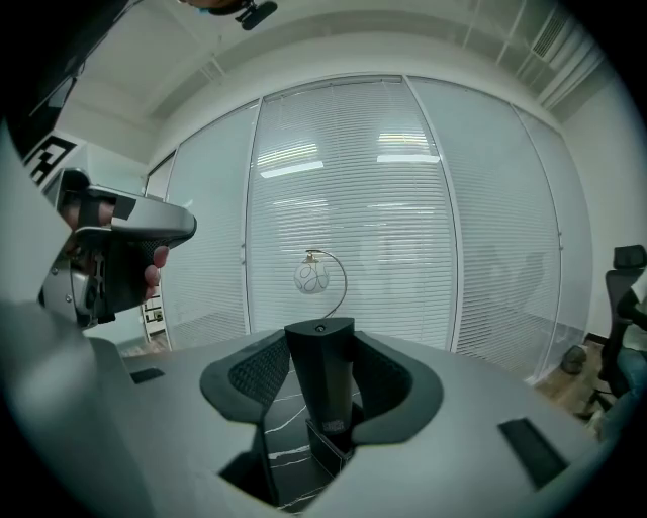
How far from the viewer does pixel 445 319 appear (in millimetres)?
583

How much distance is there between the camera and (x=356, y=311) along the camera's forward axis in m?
0.680

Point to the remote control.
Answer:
(325, 390)

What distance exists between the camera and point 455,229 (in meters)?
0.561

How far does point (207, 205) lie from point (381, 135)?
1183mm

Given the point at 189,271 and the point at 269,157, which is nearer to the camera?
the point at 269,157

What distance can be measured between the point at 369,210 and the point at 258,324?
0.843 meters

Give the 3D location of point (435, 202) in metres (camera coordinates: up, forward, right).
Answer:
(0.259, 0.599, 0.523)

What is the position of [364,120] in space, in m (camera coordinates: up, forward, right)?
(0.780, 0.679, 0.232)

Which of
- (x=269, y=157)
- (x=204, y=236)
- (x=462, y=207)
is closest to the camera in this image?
(x=462, y=207)

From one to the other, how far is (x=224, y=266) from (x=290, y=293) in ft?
1.511

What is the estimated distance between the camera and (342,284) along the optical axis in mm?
698

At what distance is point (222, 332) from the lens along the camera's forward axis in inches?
32.94

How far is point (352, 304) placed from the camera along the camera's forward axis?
685mm

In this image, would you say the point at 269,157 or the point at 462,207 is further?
the point at 269,157

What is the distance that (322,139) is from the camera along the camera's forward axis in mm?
732

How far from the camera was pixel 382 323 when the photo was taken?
25.69 inches

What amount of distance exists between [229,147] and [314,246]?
3.319ft
